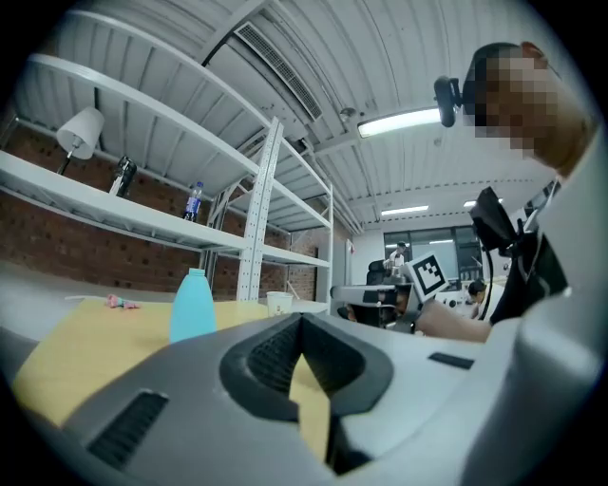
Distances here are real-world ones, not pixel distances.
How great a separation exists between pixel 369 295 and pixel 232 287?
1.290 metres

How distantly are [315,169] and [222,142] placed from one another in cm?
181.5

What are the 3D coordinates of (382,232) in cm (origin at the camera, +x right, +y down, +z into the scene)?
(282.7, -41.0, 472.2)

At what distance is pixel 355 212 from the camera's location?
417.3cm

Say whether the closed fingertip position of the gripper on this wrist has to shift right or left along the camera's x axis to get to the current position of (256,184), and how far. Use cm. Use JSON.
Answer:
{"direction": "left", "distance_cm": 25.3}

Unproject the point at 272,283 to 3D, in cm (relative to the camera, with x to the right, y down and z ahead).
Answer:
(-36.0, 46.7, 162.1)

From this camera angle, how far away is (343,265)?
2.211m

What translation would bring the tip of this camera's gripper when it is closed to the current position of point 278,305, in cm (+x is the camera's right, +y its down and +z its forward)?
(-7.2, 10.9, 24.7)

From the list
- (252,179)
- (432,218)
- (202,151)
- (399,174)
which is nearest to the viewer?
(202,151)

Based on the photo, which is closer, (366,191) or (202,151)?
(202,151)

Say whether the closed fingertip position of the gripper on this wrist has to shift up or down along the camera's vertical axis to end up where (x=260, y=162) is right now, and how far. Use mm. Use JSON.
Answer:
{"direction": "up", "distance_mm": 518}

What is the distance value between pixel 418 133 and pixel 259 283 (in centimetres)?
297.9

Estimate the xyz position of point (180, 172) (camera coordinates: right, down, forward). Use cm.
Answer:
(-79.4, -46.2, 70.0)

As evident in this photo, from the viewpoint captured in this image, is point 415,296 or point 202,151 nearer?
point 415,296

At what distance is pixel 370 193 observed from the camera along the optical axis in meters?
3.169

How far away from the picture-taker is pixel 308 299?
227.2 centimetres

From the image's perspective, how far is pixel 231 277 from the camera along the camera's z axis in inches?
47.40

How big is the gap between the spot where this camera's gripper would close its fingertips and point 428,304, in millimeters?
214

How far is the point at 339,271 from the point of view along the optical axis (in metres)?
2.215

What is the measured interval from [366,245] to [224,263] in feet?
15.663

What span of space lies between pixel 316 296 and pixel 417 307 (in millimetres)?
2280

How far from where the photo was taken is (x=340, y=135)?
179.4 cm

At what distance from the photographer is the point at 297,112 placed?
4.268 ft

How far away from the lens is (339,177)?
2.779 metres

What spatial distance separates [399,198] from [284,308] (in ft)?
11.870

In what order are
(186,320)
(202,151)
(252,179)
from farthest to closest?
(252,179)
(202,151)
(186,320)

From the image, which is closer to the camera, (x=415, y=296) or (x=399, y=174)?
(x=415, y=296)
